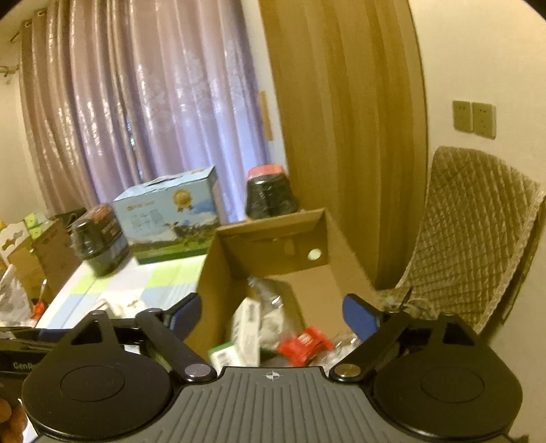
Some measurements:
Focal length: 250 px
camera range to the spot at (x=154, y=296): 0.529 m
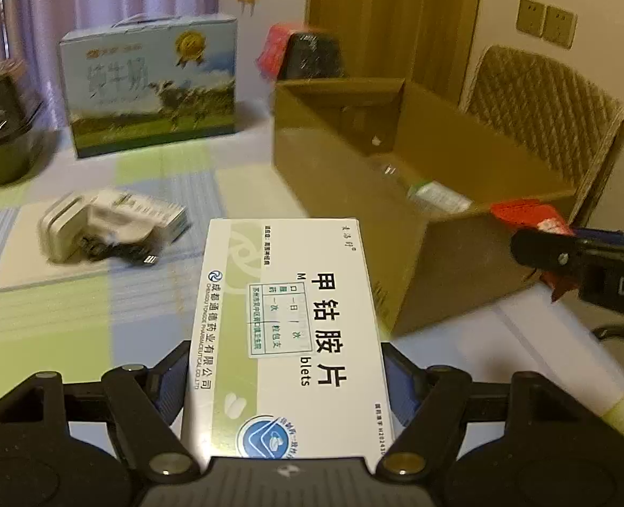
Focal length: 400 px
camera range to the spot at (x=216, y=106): 0.599 m
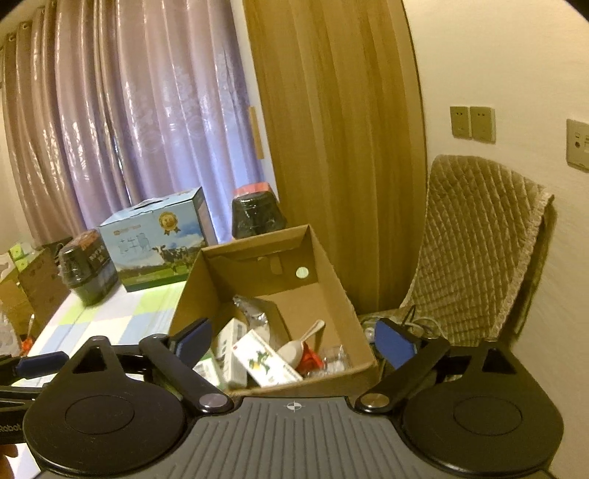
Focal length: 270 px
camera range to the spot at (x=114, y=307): 0.603 m
